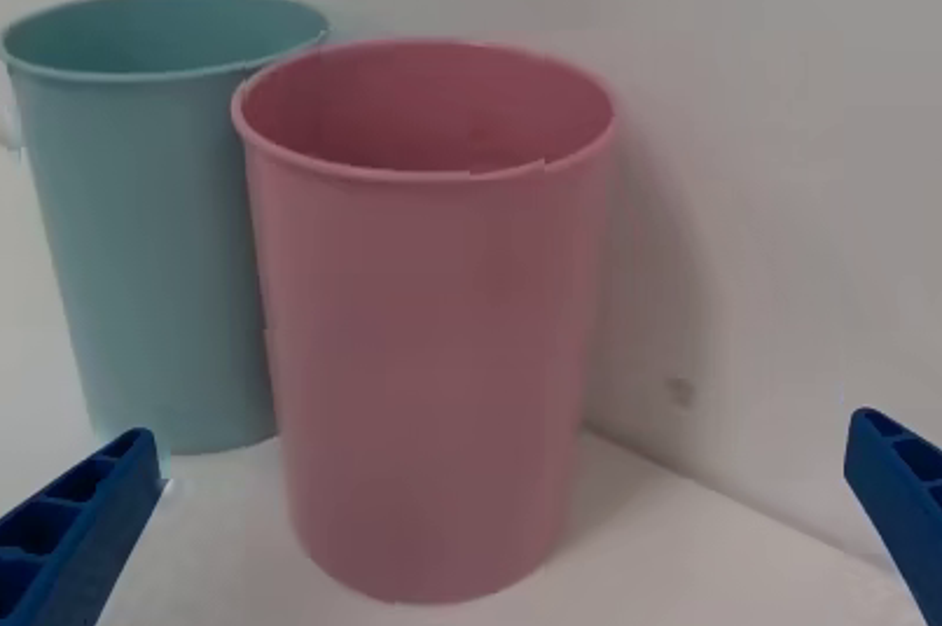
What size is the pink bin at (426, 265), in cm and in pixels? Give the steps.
Actual span ≈ 26.3 cm
Edges: (424, 43), (424, 601)
Apparent span = 601 - 43 = 558 px
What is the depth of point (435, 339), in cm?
35.9
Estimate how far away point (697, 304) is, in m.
0.467
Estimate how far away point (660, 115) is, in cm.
44.1
